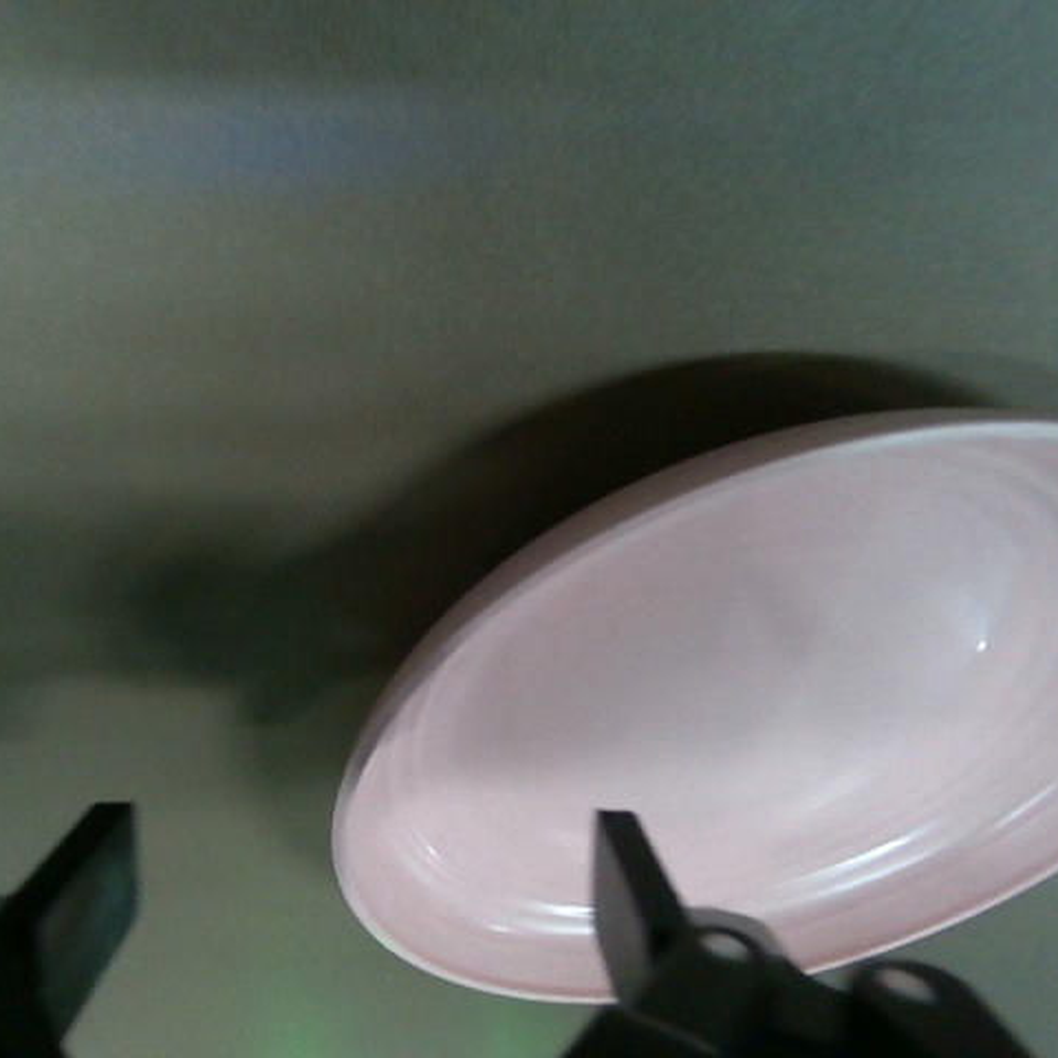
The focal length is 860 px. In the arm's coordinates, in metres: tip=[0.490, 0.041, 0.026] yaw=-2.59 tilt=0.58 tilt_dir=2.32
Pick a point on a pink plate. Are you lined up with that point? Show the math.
Pink plate: at (816, 649)
Where the gripper would land: (360, 809)
Offset right in the picture ~ 0.104 m
Offset up in the picture ~ 0.013 m
Picture right, in the arm's axes = (cos(yaw), sin(yaw)) = (cos(-2.59), sin(-2.59)) = (-0.852, -0.524)
Picture up, in the arm's axes = (-sin(yaw), cos(yaw)) = (0.524, -0.852)
Move = offset right * picture right + offset up * picture up = 0.104 * (-0.852, -0.524) + 0.013 * (0.524, -0.852) = (-0.082, -0.066) m
New position = tip + move = (0.490, 0.041) + (-0.082, -0.066) = (0.408, -0.025) m
Length of the move = sqrt((-0.082)**2 + (-0.066)**2) = 0.105 m
Lined up (within 0.02 m)? 0.105 >= 0.02, so no
